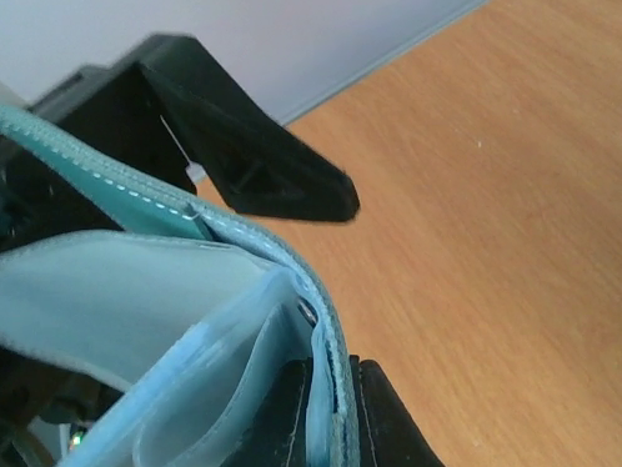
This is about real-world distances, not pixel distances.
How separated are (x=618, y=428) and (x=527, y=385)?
70 mm

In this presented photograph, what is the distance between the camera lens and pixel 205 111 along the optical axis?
0.14 meters

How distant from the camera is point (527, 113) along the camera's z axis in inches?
21.55

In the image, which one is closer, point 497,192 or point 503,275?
point 503,275

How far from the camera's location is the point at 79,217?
144mm

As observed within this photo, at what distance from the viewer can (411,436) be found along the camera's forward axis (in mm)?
63

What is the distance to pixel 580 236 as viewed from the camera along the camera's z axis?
45.7 cm

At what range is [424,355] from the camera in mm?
454

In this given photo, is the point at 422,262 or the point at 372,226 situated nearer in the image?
the point at 422,262

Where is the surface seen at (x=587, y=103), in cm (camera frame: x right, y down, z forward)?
(30.8, -14.5, 52.6)

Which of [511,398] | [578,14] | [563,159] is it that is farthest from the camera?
[578,14]

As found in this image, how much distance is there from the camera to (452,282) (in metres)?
0.48

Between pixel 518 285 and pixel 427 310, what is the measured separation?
0.289ft

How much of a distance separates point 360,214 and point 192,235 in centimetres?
46.0

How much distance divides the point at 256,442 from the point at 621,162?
53.4cm

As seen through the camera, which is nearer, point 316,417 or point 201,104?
point 316,417

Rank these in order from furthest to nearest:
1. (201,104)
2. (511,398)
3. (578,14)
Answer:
(578,14)
(511,398)
(201,104)

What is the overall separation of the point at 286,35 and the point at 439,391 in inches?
19.11

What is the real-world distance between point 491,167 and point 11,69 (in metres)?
0.54

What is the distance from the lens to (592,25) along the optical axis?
0.58m

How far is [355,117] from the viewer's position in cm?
63.7

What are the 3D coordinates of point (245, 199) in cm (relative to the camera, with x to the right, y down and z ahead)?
(-2.2, -1.2, 16.9)

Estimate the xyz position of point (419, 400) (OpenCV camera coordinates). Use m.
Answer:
(0.096, 0.147, 0.436)
